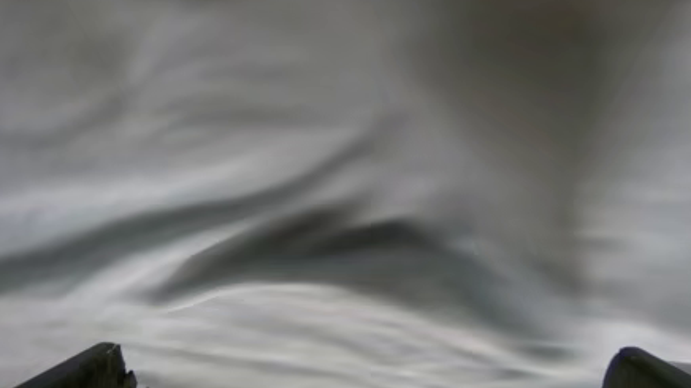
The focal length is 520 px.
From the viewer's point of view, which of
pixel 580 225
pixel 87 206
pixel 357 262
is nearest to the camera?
pixel 580 225

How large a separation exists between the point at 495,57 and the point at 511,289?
66 millimetres

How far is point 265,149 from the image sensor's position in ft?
0.499

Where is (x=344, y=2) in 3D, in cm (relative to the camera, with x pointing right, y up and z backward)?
(0.0, 4.9, -12.9)

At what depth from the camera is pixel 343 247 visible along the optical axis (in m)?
0.158

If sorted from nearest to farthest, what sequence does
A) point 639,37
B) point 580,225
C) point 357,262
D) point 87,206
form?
point 639,37
point 580,225
point 357,262
point 87,206

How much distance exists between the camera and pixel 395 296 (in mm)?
159

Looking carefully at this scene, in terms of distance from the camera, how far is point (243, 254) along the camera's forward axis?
0.169 metres

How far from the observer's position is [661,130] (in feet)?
0.393

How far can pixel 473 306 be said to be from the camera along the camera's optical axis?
153 mm

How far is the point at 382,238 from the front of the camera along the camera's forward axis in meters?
0.153

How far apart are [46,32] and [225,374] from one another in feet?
0.426

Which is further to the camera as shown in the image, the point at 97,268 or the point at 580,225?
the point at 97,268

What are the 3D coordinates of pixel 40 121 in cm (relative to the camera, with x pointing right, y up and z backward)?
(-10.0, 2.4, -17.2)

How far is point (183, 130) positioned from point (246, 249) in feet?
0.139

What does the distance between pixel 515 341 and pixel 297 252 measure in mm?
72

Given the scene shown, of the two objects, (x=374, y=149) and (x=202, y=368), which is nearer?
(x=374, y=149)

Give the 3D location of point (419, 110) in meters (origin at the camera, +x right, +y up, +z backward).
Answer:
(0.020, 0.022, -0.135)

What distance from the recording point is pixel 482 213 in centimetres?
14.1

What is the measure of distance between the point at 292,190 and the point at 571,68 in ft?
0.274

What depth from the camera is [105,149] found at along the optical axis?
6.64 inches

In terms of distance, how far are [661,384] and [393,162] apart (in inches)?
3.29

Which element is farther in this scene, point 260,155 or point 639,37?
point 260,155
